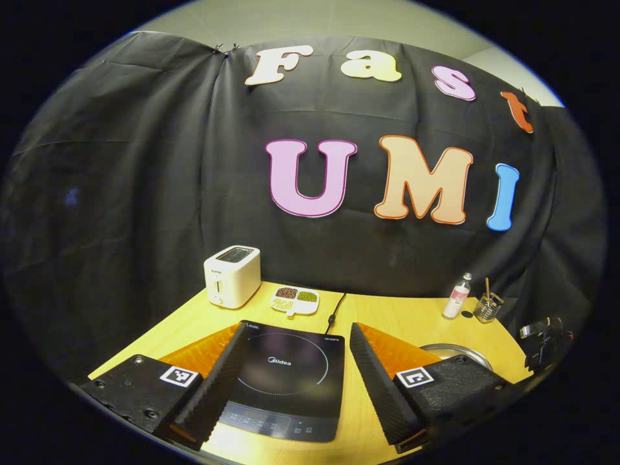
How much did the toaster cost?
I can't tell the toaster's price from the photo.

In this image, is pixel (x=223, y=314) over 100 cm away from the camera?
no

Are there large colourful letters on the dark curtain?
Yes, there are large colourful letters on the dark curtain.

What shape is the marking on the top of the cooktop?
A circle

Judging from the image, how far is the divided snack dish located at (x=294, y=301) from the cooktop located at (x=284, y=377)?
roughly 33.5 cm

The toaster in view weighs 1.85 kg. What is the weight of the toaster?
The toaster weighs 1.85 kg.

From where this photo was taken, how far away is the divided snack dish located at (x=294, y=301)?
roughly 61.9 cm

